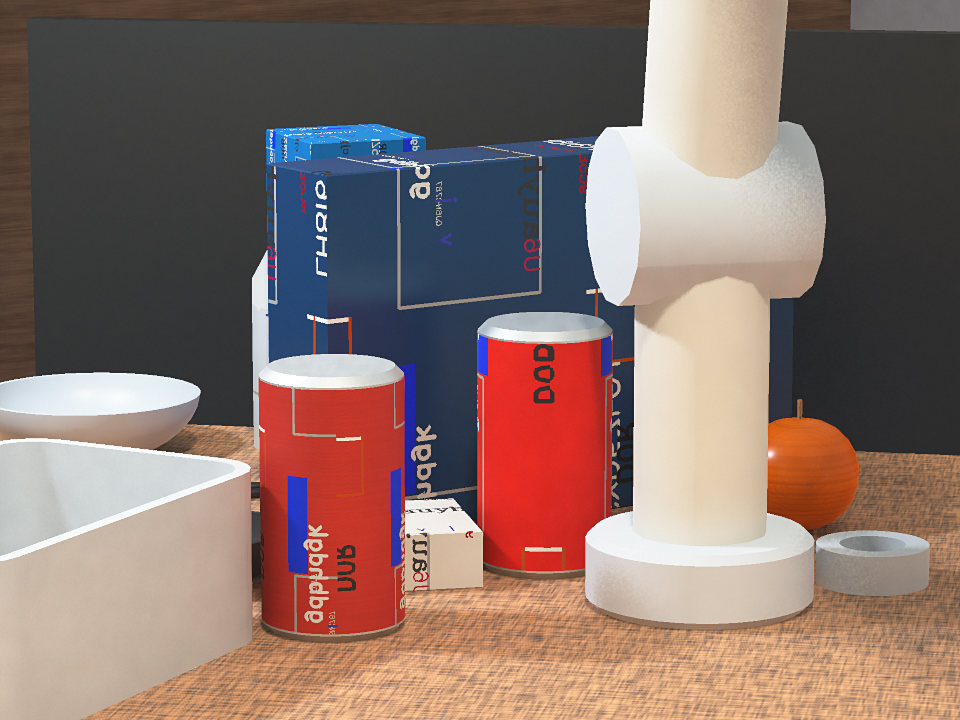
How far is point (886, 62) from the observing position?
84.21 inches

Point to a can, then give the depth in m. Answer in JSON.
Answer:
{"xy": [543, 440], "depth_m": 1.603}

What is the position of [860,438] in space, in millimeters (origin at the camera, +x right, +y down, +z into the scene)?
(249, 51, 2186)

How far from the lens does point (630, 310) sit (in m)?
1.754

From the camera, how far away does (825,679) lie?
144.7 cm

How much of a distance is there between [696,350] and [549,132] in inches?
26.96

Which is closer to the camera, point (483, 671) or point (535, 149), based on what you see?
point (483, 671)

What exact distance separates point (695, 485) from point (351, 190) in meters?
0.241

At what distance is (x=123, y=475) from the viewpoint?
1.541m

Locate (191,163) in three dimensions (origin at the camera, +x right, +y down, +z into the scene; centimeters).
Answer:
(-19.4, -13.2, 224.1)

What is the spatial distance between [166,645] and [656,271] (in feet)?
0.910

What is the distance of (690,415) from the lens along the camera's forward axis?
1529 mm

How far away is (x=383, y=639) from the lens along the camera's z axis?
1512 mm

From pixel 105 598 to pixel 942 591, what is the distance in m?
0.428

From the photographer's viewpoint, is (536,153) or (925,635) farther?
(536,153)

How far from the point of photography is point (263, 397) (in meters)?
1.501

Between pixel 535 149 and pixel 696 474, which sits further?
pixel 535 149

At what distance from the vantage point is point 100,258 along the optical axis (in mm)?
2266

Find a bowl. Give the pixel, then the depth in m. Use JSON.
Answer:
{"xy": [97, 399], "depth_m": 1.957}
